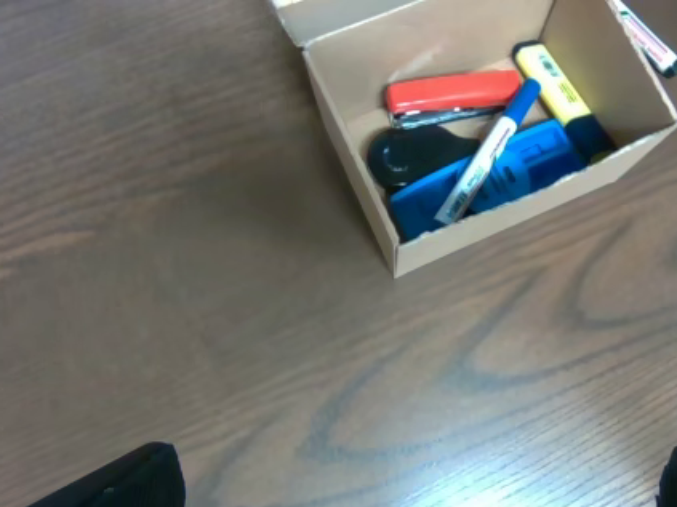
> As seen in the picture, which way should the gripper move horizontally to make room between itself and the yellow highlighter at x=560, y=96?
Left
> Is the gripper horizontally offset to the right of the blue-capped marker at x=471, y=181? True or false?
False
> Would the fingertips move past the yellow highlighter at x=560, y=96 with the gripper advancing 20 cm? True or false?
False
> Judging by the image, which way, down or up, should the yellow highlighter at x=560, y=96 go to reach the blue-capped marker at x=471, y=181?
Down
